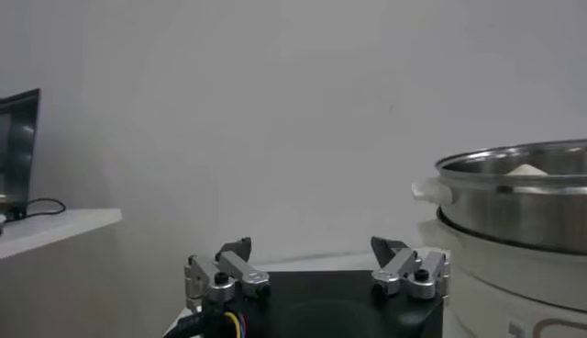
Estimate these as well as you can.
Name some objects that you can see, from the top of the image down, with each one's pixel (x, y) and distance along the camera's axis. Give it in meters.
1. black monitor: [18, 113]; 0.604 m
2. metal steamer pot: [474, 194]; 0.321 m
3. white electric cooker: [510, 220]; 0.290 m
4. white shelf: [17, 237]; 0.374 m

